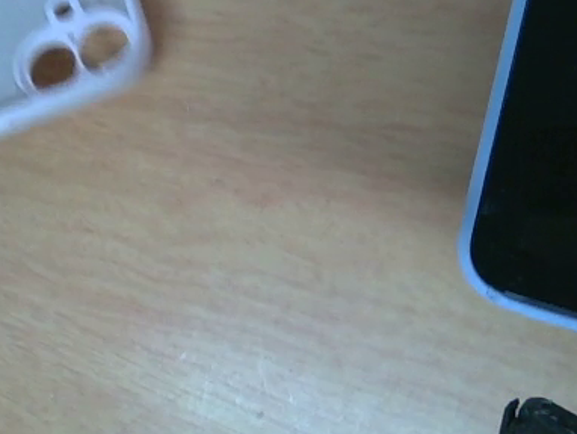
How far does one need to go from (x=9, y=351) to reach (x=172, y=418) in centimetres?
7.4

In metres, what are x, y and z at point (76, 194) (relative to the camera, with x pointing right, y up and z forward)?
(-0.073, 0.008, 0.200)

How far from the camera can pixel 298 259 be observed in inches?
6.75

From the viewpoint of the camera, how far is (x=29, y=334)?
212 millimetres

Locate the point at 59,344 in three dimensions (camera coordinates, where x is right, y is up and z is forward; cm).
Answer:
(-8.2, -4.6, 20.6)

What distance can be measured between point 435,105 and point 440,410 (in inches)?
3.13

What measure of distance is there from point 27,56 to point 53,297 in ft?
0.274

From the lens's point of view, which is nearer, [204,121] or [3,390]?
[204,121]

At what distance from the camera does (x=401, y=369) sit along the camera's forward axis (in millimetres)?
163

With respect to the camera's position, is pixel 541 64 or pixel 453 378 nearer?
pixel 541 64

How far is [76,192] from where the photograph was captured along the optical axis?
0.200 metres

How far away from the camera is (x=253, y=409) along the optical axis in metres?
0.180

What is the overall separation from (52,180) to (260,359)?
0.317 feet

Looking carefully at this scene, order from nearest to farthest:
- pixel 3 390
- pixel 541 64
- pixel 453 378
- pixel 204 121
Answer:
pixel 541 64
pixel 453 378
pixel 204 121
pixel 3 390

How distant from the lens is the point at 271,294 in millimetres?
175

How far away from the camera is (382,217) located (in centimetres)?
16.2

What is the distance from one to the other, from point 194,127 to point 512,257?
97mm

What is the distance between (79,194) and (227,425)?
0.091m

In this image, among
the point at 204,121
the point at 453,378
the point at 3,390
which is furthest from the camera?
the point at 3,390

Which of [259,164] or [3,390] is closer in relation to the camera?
[259,164]

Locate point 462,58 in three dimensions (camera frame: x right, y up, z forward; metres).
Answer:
(0.043, 0.039, 0.152)

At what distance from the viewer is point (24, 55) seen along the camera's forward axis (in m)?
0.181

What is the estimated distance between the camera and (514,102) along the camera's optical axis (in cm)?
14.0
